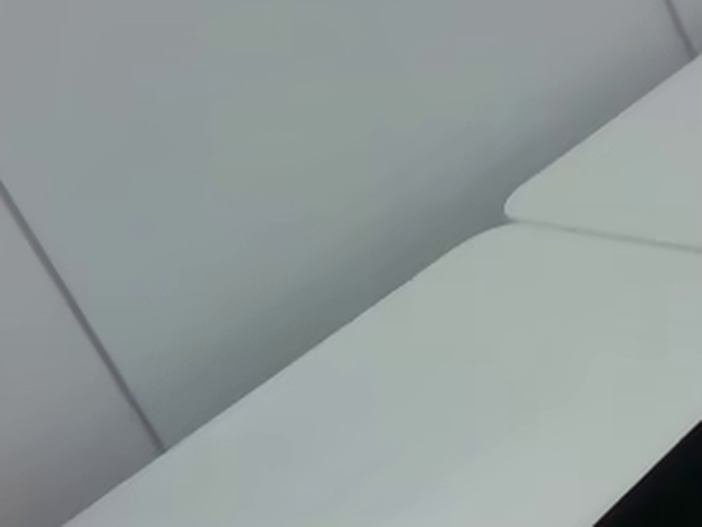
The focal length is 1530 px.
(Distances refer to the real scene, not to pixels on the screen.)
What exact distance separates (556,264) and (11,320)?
280 millimetres

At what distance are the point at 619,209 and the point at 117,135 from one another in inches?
10.14

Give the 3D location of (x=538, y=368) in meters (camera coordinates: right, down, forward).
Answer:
(0.079, 0.045, 0.653)

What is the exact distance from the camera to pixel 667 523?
0.503 metres

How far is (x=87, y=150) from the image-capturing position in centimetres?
78.5

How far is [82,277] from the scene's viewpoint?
0.800 m

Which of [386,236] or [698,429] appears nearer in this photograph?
[698,429]

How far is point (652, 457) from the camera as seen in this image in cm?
55.3

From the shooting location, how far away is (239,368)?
2.786ft

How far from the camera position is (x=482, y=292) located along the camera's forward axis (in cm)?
74.9

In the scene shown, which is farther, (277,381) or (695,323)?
(277,381)

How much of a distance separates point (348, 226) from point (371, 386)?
0.525ft

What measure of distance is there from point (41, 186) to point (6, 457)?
0.476 ft

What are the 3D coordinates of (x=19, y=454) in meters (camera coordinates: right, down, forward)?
(-0.175, 0.101, 0.806)

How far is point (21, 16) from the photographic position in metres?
0.755

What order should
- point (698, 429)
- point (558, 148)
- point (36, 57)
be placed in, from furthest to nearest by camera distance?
1. point (558, 148)
2. point (36, 57)
3. point (698, 429)

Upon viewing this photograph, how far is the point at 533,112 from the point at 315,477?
0.311 meters

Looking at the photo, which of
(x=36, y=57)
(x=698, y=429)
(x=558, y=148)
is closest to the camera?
(x=698, y=429)

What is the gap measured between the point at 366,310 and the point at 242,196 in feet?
0.337

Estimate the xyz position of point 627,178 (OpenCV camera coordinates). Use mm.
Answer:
(140, -43, 784)

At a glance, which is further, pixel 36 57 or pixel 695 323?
pixel 36 57

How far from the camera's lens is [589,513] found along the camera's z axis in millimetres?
541

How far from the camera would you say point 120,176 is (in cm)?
79.6
